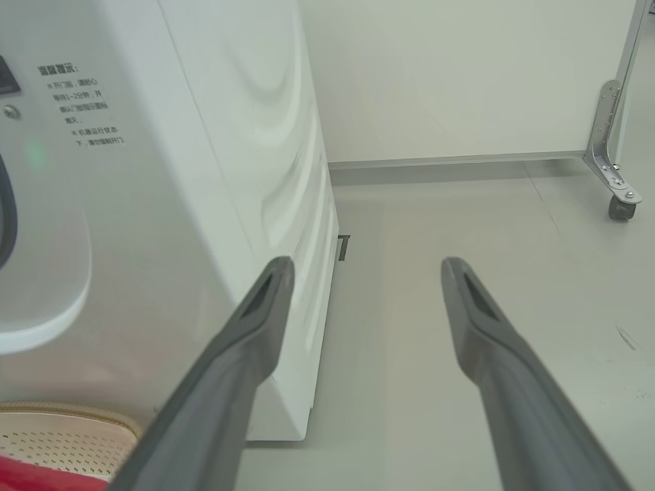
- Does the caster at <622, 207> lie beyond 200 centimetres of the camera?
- no
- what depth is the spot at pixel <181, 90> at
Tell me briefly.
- Depth: 25.4 centimetres.
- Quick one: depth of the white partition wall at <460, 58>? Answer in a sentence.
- Its depth is about 76.4 centimetres.
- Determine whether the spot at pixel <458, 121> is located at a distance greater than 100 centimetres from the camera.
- no
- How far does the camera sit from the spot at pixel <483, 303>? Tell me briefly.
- Around 9.3 centimetres.
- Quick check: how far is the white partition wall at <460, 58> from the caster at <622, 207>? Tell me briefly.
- roughly 45.0 centimetres
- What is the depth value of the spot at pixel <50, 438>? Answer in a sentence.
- It's 46.3 centimetres away.
